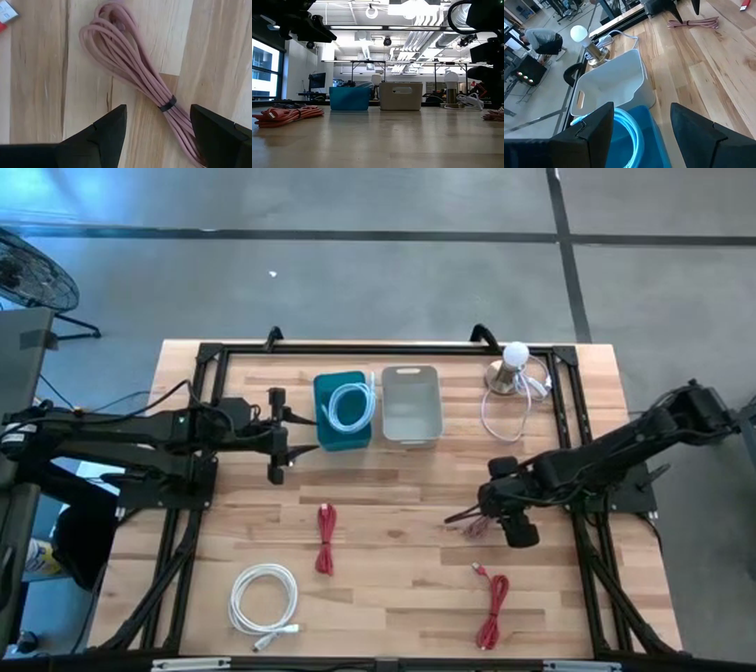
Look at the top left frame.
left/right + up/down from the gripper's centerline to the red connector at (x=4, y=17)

11 cm left, then 6 cm up.

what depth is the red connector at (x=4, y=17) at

Around 11 cm.

